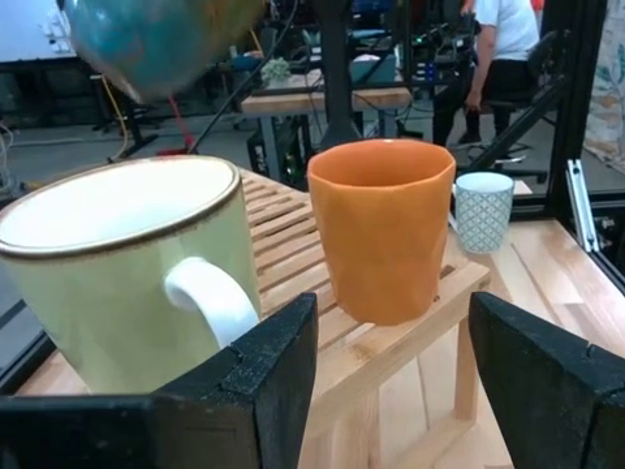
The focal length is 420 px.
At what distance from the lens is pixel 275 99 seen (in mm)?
1924

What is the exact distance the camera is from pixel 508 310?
89 mm

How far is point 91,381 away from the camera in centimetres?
18.1

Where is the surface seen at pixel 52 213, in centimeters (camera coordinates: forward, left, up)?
(17.7, 10.2, 0.9)

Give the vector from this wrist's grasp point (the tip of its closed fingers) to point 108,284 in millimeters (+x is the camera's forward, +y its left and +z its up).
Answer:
(44, 91, 3)

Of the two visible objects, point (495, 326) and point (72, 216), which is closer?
point (495, 326)

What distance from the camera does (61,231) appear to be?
0.162 metres

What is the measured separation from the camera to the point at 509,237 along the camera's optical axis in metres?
0.678

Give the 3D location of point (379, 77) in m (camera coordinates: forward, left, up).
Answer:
(2.060, -0.335, 0.775)

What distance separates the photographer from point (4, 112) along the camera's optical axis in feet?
16.206

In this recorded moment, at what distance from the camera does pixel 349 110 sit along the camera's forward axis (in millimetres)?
673

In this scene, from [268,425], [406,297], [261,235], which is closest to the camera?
[268,425]

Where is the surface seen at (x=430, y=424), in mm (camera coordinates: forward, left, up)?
(389, -113, -180)

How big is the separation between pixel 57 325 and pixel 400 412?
1.089ft

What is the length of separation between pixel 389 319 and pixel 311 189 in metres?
0.096

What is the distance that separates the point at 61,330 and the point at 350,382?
5.71 inches

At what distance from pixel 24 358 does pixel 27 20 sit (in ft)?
16.055

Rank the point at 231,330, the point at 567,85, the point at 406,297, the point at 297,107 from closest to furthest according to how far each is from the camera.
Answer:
the point at 231,330 < the point at 406,297 < the point at 567,85 < the point at 297,107

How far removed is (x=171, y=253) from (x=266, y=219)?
0.290 m

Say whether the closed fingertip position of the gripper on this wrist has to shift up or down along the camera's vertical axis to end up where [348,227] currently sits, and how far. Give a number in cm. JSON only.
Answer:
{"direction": "up", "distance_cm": 2.4}

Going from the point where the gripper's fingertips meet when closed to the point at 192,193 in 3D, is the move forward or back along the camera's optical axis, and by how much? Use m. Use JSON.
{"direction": "forward", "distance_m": 0.070}

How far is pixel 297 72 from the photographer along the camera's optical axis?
7.000 ft

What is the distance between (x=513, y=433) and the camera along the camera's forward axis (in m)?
0.079

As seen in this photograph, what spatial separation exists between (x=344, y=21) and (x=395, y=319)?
0.523m

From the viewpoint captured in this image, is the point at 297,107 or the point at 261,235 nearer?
the point at 261,235

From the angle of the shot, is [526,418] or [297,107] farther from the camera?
[297,107]

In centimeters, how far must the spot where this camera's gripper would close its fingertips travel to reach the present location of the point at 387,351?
15.4
